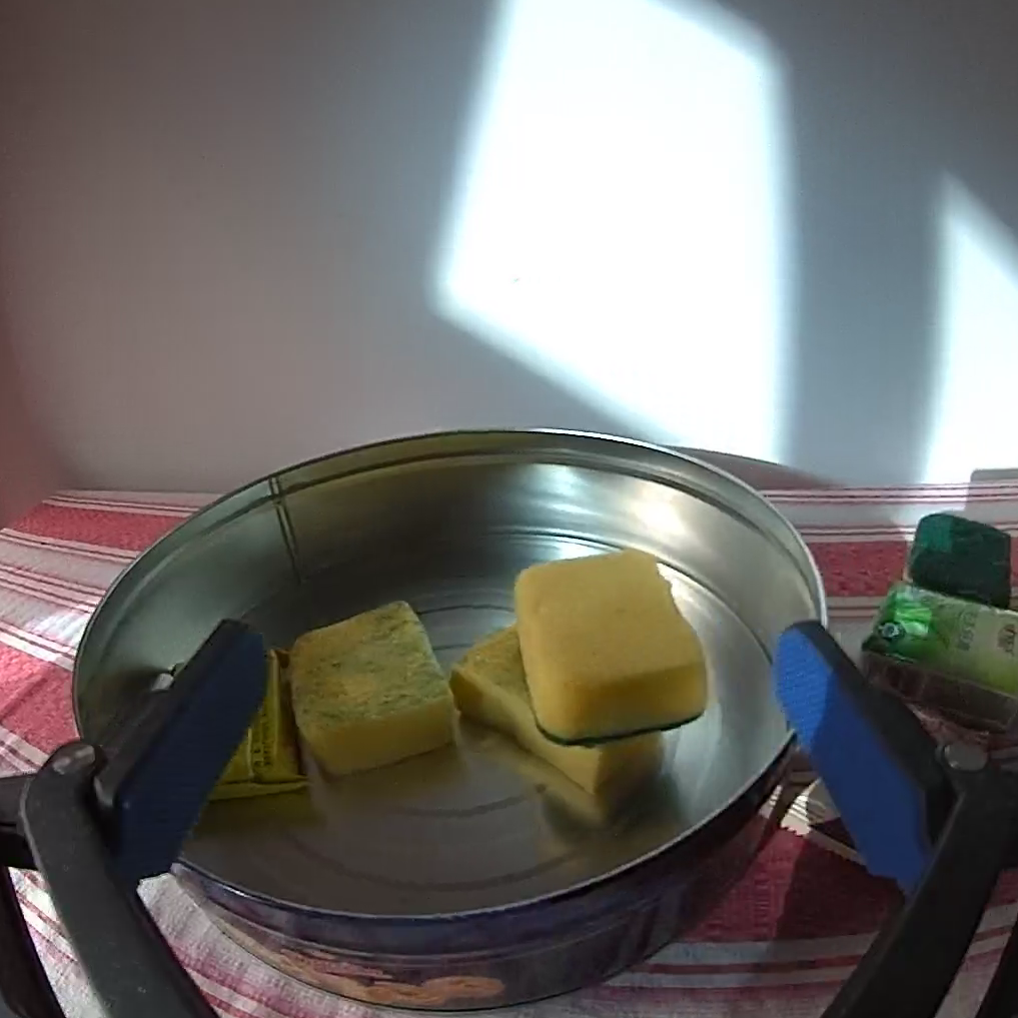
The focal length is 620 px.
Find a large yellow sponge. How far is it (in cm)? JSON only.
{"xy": [612, 655], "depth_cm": 16.4}
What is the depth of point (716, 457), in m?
0.380
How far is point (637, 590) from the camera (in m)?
0.194
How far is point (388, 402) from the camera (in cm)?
40.7
